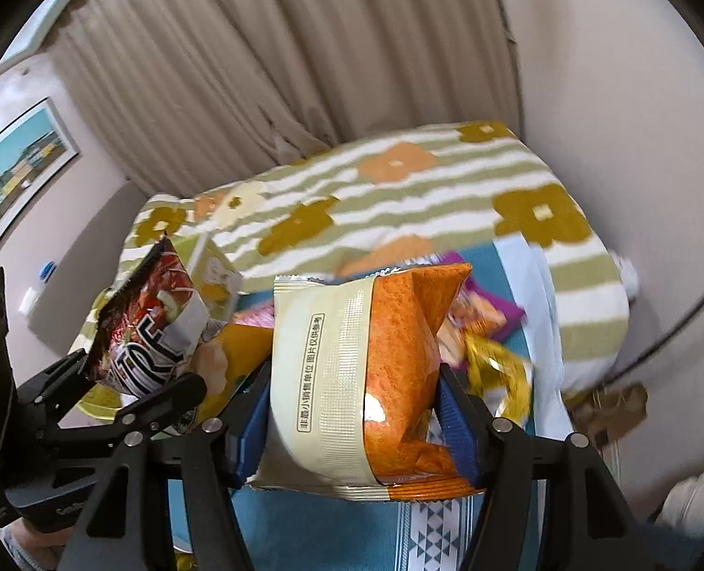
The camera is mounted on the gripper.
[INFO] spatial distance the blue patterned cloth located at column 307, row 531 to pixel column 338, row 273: 50.7cm
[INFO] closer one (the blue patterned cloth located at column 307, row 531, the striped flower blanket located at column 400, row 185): the blue patterned cloth
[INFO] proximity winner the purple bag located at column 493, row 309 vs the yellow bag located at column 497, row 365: the yellow bag
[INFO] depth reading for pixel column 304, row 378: 8.9cm
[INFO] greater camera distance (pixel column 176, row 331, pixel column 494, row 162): pixel column 494, row 162
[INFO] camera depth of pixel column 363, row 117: 106.1cm
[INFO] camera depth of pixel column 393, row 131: 102.3cm
